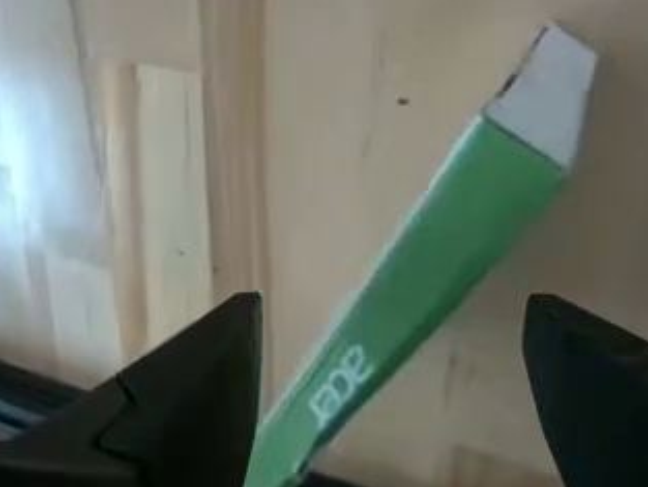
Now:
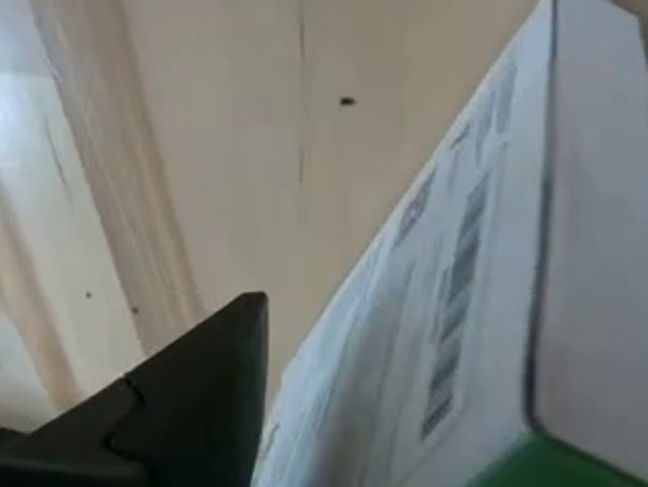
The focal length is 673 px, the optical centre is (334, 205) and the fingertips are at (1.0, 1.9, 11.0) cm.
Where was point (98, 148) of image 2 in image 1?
[220, 130]
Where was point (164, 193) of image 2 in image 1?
[261, 167]
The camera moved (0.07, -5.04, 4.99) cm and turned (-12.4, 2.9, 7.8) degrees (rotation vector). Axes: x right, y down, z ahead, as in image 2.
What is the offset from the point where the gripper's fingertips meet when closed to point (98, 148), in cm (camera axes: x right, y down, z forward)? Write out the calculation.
Same point in image 1: (220, 130)
Lens distortion: small
Without the rotation = (220, 130) rotated by (12.4, -2.9, -7.8) degrees = (158, -5)
Parallax in y = -5 - 148 = -153 px
Pixels from centre = -5 - 205 = -210 px
Depth = (focal length × move down - pixels from centre × move ahead) / parallax = (673 × (-5.04) - (-210) × 4.99) / (-153) = (-3391.92 - (-1047.9)) / (-153) = -2344.02 / (-153) = 15.3 cm
Right of the camera = (x - centre x) × depth / focal length = (98 - 334) × 15.3 / 673 = -5.4 cm
Down from the camera = (y - centre y) × depth / focal length = (148 - 205) × 15.3 / 673 = -1.3 cm
From the fingertips = (right, down, depth) - fingertips = (-5.4, -1.3, 15.3) - (1.0, 1.9, 11.0) = (-6.4, -3.2, 4.3) cm
Would closing now pinch that exact spot? no
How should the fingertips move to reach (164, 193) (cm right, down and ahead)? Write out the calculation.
Same point in image 1: (261, 167)
Lens distortion: small
Without the rotation = (261, 167) rotated by (12.4, -2.9, -7.8) degrees = (208, 30)
Parallax in y = 30 - 193 = -163 px
Pixels from centre = 30 - 205 = -175 px
Depth = (focal length × move down - pixels from centre × move ahead) / parallax = (673 × (-5.04) - (-175) × 4.99) / (-163) = (-3391.92 - (-873.25)) / (-163) = -2518.67 / (-163) = 15.5 cm
Right of the camera = (x - centre x) × depth / focal length = (164 - 334) × 15.5 / 673 = -3.9 cm
Down from the camera = (y - centre y) × depth / focal length = (193 - 205) × 15.5 / 673 = -0.3 cm
From the fingertips = (right, down, depth) - fingertips = (-3.9, -0.3, 15.5) - (1.0, 1.9, 11.0) = (-4.9, -2.2, 4.5) cm
Would closing now pinch that exact spot? no
